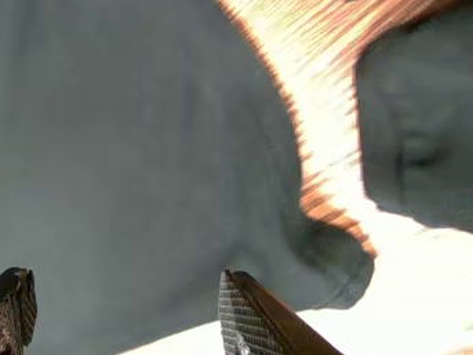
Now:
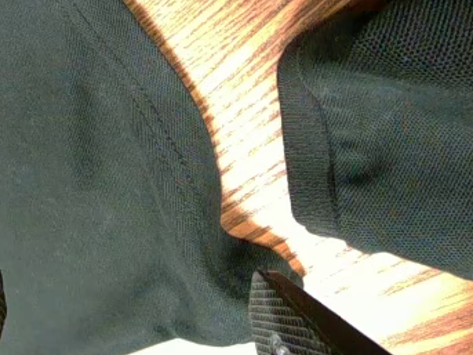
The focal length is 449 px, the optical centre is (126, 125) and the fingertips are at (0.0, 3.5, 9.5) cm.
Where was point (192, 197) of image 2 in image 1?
[276, 179]
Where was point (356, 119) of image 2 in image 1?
[423, 112]
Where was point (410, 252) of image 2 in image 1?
[471, 225]
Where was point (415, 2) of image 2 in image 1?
[469, 13]
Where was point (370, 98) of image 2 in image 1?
[435, 94]
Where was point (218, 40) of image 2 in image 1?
[305, 47]
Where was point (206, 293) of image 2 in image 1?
[284, 262]
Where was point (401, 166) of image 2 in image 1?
[466, 151]
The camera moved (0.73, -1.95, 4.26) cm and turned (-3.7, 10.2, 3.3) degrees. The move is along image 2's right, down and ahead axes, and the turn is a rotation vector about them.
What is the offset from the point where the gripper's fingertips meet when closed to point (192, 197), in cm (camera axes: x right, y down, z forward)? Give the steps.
In image 1: (276, 179)
Lens distortion: small
With the camera's turn undone = (276, 179) rotated by (3.7, -10.2, -3.3) degrees = (193, 142)
Shift in y = 142 - 197 = -55 px
Pixels from centre = 142 - 125 = 17 px
Depth = (focal length * move down - pixels from centre * move ahead) / shift = (449 * (-1.95) - 17 * 4.26) / (-55) = (-875.55 - 72.42) / (-55) = -947.97 / (-55) = 17.2 cm
Right of the camera = (x - centre x) * depth / focal length = (192 - 126) * 17.2 / 449 = 2.5 cm
Down from the camera = (y - centre y) * depth / focal length = (197 - 125) * 17.2 / 449 = 2.8 cm
Offset = (right, down, depth) - fingertips = (2.5, 2.8, 17.2) - (0.0, 3.5, 9.5) = (2.5, -0.7, 7.7) cm
Between the fingers? no
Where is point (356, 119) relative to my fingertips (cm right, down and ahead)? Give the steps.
In image 1: (423, 112)
Lens distortion: small
With the camera's turn undone = (423, 112) rotated by (3.7, -10.2, -3.3) degrees = (318, 72)
Shift in y = 72 - 119 = -47 px
Pixels from centre = 72 - 125 = -53 px
Depth = (focal length * move down - pixels from centre * move ahead) / shift = (449 * (-1.95) - (-53) * 4.26) / (-47) = (-875.55 - (-225.78)) / (-47) = -649.77 / (-47) = 13.8 cm
Right of the camera = (x - centre x) * depth / focal length = (356 - 126) * 13.8 / 449 = 7.1 cm
Down from the camera = (y - centre y) * depth / focal length = (119 - 125) * 13.8 / 449 = -0.2 cm
Offset = (right, down, depth) - fingertips = (7.1, -0.2, 13.8) - (0.0, 3.5, 9.5) = (7.1, -3.7, 4.3) cm
Between the fingers? no
